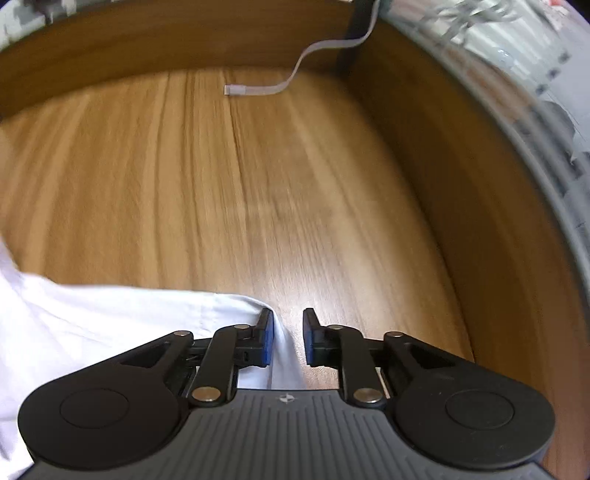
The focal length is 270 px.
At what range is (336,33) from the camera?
31.4cm

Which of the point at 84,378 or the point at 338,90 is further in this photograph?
the point at 338,90

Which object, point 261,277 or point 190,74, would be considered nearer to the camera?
point 261,277

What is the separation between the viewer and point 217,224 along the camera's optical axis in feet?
0.727

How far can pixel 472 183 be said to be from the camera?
0.195m

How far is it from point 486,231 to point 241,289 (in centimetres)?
21.0

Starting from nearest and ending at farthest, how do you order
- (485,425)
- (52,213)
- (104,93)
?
(485,425)
(52,213)
(104,93)

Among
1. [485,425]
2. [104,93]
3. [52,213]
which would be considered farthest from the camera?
[104,93]

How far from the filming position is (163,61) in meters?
0.299

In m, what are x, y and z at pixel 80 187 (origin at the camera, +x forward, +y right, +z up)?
(0.214, -0.204, 0.062)

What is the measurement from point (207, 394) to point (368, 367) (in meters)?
0.043

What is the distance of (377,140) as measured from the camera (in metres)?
0.312

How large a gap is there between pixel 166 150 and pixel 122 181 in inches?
2.20

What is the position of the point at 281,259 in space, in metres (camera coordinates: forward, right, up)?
(0.220, -0.002, -0.008)

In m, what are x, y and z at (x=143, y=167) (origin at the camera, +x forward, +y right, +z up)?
(0.236, -0.138, 0.081)

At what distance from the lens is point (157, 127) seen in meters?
0.263

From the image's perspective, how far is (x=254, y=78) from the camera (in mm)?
334

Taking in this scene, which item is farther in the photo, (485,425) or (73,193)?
(73,193)

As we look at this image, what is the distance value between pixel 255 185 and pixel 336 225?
83 millimetres

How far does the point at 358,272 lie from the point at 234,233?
10.9 centimetres

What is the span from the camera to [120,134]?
0.824 ft

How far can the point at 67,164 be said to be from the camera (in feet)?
0.731

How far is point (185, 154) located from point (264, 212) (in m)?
0.105
